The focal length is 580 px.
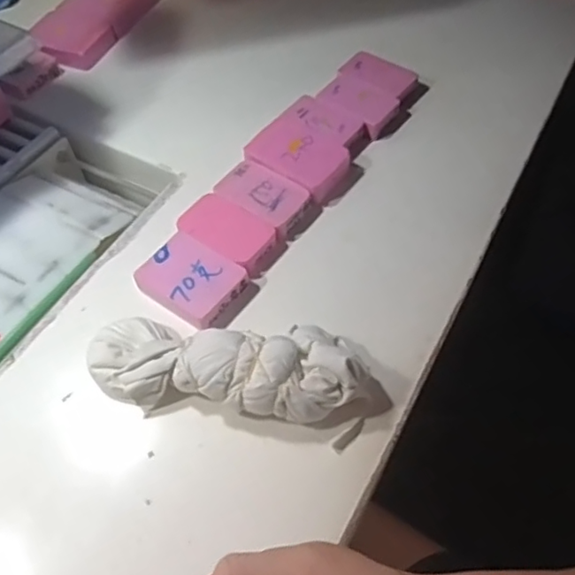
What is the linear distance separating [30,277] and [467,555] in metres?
1.140

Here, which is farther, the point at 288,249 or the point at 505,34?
the point at 505,34

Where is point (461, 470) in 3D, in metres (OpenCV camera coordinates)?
(0.380, 0.399, 1.269)

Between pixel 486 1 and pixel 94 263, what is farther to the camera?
pixel 486 1

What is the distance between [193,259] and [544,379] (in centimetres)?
94.3

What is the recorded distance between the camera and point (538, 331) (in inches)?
44.87

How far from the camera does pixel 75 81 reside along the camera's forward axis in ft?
1.902

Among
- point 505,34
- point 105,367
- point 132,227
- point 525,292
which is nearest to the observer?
point 105,367

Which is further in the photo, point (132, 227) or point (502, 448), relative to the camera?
point (502, 448)

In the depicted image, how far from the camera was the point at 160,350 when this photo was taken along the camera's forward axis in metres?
0.374

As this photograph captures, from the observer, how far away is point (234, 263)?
16.86 inches

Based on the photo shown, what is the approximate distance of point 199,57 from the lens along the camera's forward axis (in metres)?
0.614

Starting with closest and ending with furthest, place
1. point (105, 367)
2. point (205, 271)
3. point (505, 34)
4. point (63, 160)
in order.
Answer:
point (105, 367) < point (205, 271) < point (63, 160) < point (505, 34)

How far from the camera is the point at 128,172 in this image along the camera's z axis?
52.8cm

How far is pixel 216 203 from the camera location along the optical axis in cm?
46.3

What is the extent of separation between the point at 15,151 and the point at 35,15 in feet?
0.668

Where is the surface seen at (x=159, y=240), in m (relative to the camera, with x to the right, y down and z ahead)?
(-0.102, -0.038, 0.465)

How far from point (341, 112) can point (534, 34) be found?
0.264m

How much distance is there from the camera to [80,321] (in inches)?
16.80

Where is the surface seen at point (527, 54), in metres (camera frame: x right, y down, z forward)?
(0.256, -0.248, 0.618)

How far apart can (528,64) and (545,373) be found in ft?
2.342

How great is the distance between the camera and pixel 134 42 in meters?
0.617

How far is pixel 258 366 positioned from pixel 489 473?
1.053 metres
